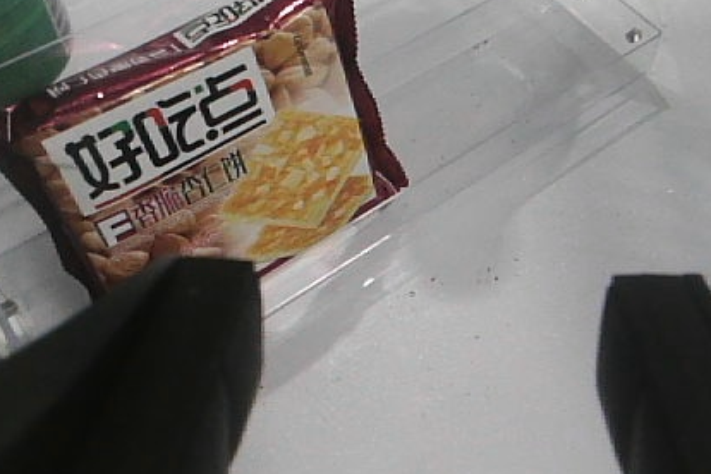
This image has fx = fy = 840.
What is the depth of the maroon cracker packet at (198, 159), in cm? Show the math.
True size ≈ 13.5 cm
Opposite edges: (49, 228), (364, 83)
Size in the image = √((364 − 49)² + (228 − 83)²) = 347 px
Distance from the camera = focal length × true size ÷ size in the image = 840 × 13.5 ÷ 347 = 32.7 cm
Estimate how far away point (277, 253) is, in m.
0.374
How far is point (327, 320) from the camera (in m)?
0.386
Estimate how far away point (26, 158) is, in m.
0.288
